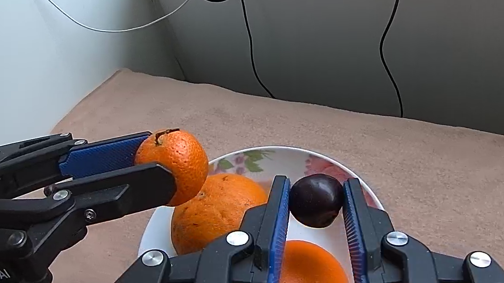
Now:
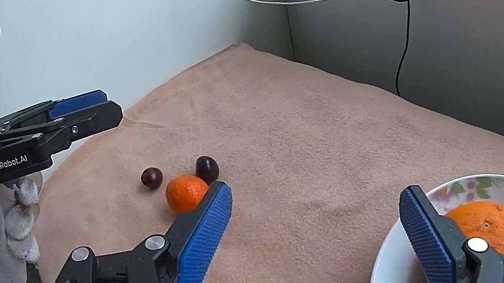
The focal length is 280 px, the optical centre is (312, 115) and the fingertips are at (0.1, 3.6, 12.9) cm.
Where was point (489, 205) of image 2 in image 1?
[219, 176]
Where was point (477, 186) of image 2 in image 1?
[246, 160]
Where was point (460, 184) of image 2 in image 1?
[227, 160]
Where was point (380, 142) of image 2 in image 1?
[195, 133]
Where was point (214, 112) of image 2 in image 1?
[93, 133]
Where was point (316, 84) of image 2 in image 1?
[165, 92]
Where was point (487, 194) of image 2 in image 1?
[258, 167]
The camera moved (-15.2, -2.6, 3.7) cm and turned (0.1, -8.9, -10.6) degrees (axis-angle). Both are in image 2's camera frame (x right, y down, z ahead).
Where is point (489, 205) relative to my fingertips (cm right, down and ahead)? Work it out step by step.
Match in image 1: (219, 176)
Lens distortion: too large to triangulate
Depth by eye ≈ 14.3 cm
Right of the camera ≈ 11.1 cm
Down from the camera ≈ 5.7 cm
Offset = (right, down, depth) − fingertips = (11.1, 5.7, 14.3) − (0.1, 3.6, 12.9) = (11.0, 2.1, 1.4) cm
Would closing now pinch that exact spot? no
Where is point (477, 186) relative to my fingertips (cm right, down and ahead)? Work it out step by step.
Match in image 1: (246, 160)
Lens distortion: too large to triangulate
Depth by eye ≈ 18.5 cm
Right of the camera ≈ 12.9 cm
Down from the camera ≈ 5.5 cm
Offset = (right, down, depth) − fingertips = (12.9, 5.5, 18.5) − (0.1, 3.6, 12.9) = (12.8, 1.9, 5.6) cm
Would closing now pinch that exact spot? no
